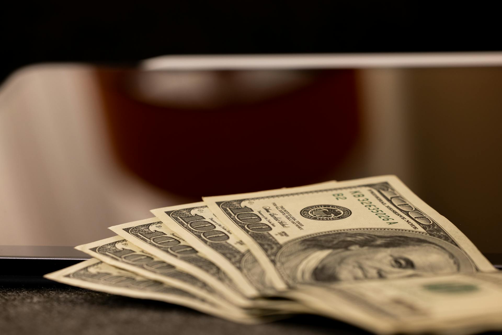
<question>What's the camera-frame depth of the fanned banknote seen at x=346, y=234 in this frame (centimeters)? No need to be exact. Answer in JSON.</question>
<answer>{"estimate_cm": 28}</answer>
